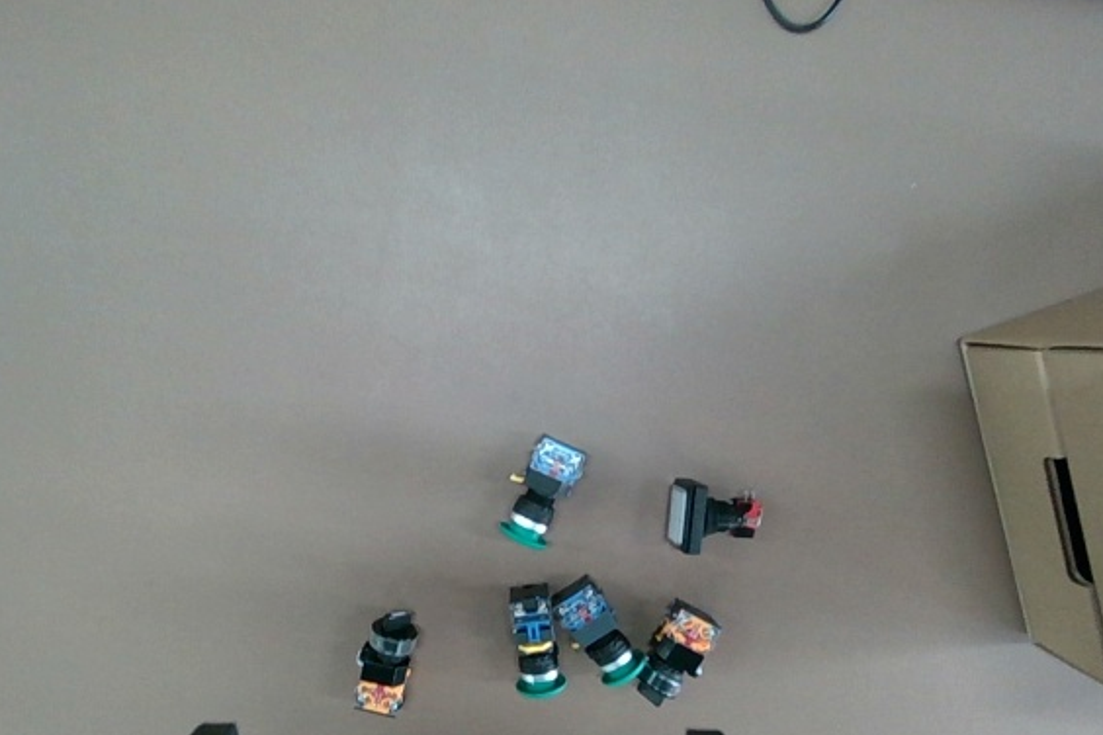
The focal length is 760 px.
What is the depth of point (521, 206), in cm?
52.5
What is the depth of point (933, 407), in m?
0.547
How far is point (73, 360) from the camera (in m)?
0.545
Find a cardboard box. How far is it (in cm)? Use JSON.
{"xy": [1055, 374], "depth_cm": 44.2}
